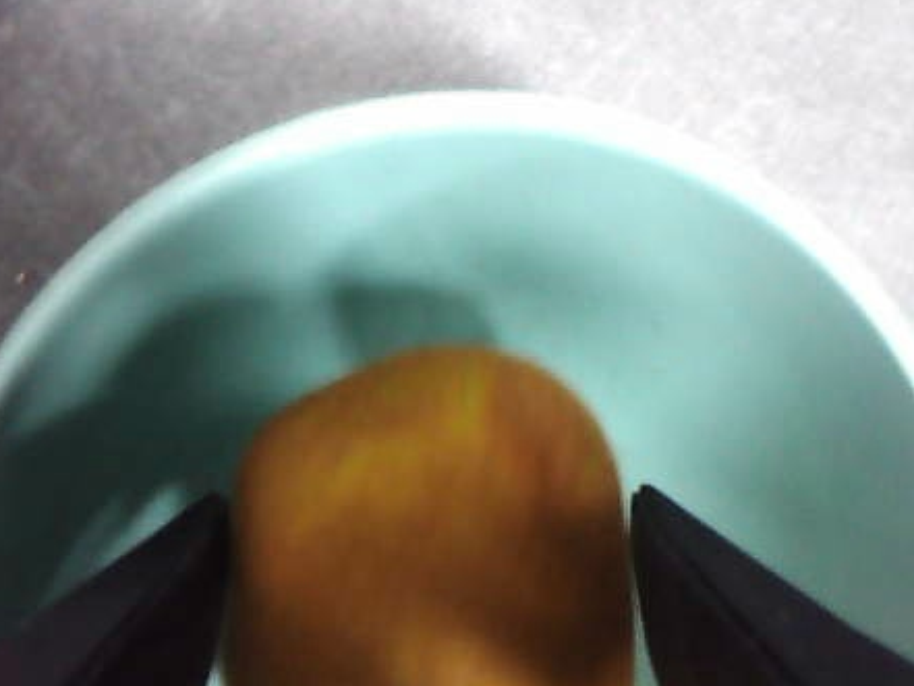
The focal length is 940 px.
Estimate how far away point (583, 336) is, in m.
0.152
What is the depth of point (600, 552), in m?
0.112
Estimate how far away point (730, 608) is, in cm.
9.0
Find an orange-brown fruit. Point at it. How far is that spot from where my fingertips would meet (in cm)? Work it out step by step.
Where the fingertips would meet: at (441, 517), depth ~ 12.3 cm
Orange-brown fruit: at (430, 612), depth ~ 10.2 cm
Ahead = object depth - fingertip depth = 10.2 - 12.3 = -2.1 cm
Right of the fingertips ~ -0.1 cm
Down from the fingertips ~ 0.5 cm
Straight-line distance = sqrt(ahead**2 + right**2 + down**2) = sqrt((-2.1)**2 + (-0.1)**2 + 0.5**2) = 2.2 cm
